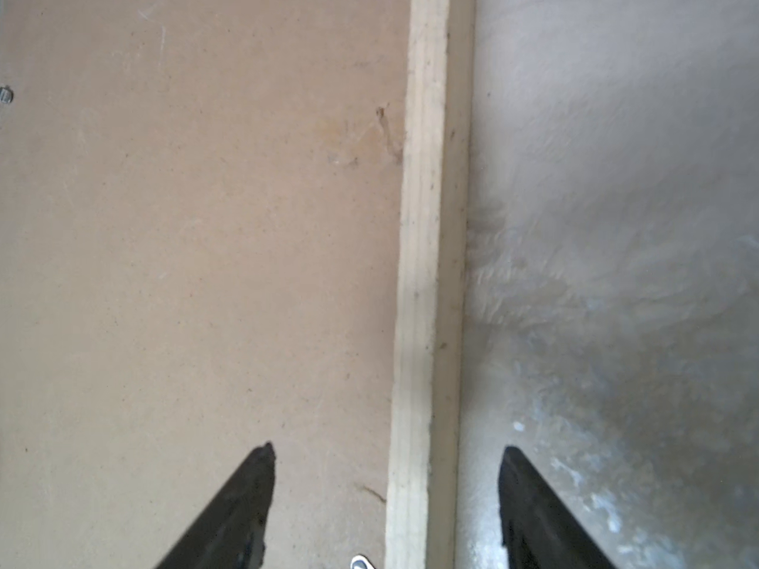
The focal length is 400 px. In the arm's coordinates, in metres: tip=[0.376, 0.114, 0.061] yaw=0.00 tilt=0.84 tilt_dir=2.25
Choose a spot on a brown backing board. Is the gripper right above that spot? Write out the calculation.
Brown backing board: pixel (178, 323)
Going straight down, the gripper lands at: (443, 438)
Offset right in the picture ≈ -0.127 m
Offset up in the picture ≈ 0.032 m
Picture right, in the arm's axes = (cos(yaw), sin(yaw)) = (cos(0.00), sin(0.00)) = (1.000, 0.000)
Picture up, in the arm's axes = (-sin(yaw), cos(yaw)) = (0.000, 1.000)
Move = offset right × picture right + offset up × picture up = -0.127 × (1.000, 0.000) + 0.032 × (0.000, 1.000) = (-0.127, 0.032) m
Goal = tip + move = (0.376, 0.114) + (-0.127, 0.032) = (0.249, 0.146) m
Length of the move = √((-0.127)² + 0.032²) = 0.131 m
Lined up (within 0.02 m)? 0.131 ≥ 0.02, so no
